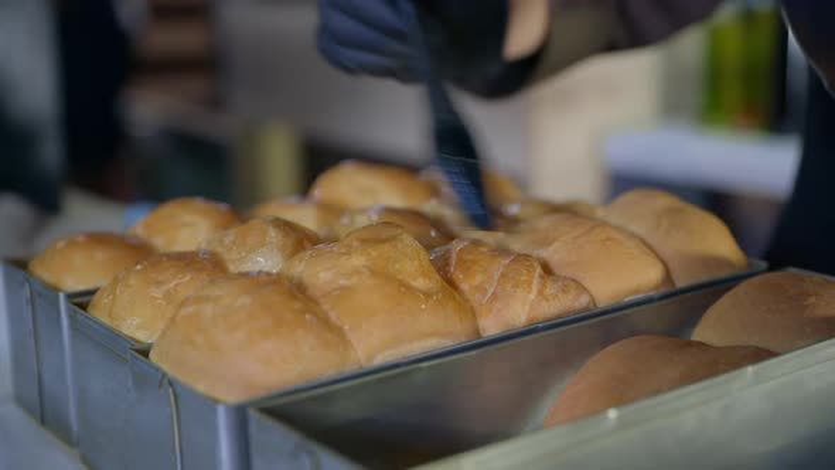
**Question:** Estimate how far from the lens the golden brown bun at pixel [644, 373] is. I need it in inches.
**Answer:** 23.7 inches.

